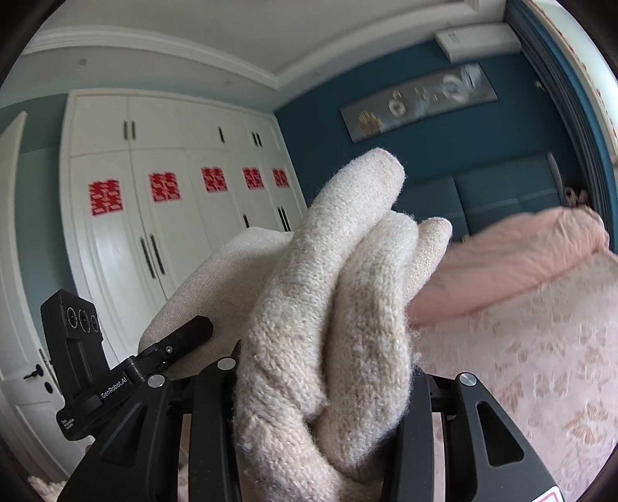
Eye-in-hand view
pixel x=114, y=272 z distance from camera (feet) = 3
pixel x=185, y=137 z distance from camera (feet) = 4
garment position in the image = x=340, y=309
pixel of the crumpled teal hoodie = can't see any crumpled teal hoodie
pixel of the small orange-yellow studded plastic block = small orange-yellow studded plastic block not found
